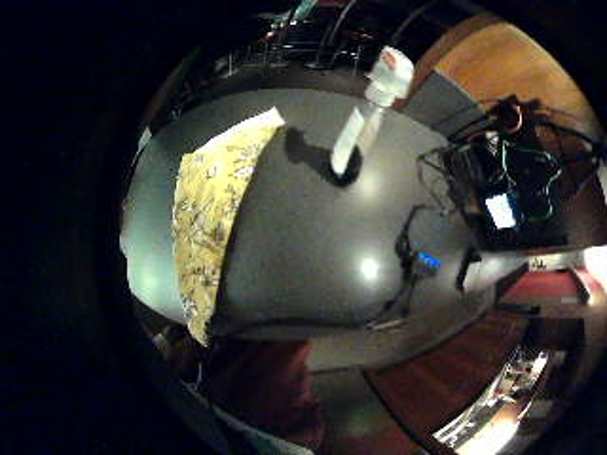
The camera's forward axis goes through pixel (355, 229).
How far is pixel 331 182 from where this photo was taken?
292 mm

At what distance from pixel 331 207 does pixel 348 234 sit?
0.06 metres

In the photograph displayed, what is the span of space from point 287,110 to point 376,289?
0.47 m

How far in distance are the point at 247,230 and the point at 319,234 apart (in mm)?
135

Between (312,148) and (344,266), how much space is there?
24.8cm

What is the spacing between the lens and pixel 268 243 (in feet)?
0.80

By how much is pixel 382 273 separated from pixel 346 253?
8.2 centimetres

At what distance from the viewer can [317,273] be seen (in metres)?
0.26

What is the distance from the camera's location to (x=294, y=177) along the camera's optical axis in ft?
0.90

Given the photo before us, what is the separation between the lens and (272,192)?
10.12 inches

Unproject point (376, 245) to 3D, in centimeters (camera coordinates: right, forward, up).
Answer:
(3.9, 29.4, -3.1)

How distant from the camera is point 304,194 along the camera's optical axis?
273 mm

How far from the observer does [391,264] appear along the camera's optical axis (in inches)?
11.69

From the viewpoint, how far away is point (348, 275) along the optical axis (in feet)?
0.88

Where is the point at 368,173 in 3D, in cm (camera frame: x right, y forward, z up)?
(2.8, 31.8, 11.9)

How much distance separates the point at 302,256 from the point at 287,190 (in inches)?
4.92

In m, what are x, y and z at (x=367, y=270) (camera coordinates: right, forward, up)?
(0.021, 0.282, -0.076)

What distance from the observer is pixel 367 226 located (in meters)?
0.29
